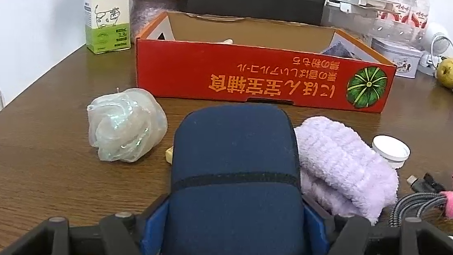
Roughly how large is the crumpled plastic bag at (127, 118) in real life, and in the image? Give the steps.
Actual size ≈ 5.8 cm
Opposite edges: (126, 89), (129, 162)
Size in the image = sqrt((129 - 126)^2 + (162 - 89)^2) = 73 px
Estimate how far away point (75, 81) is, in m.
0.38
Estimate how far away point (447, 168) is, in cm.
27.8
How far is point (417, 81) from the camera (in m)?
0.57
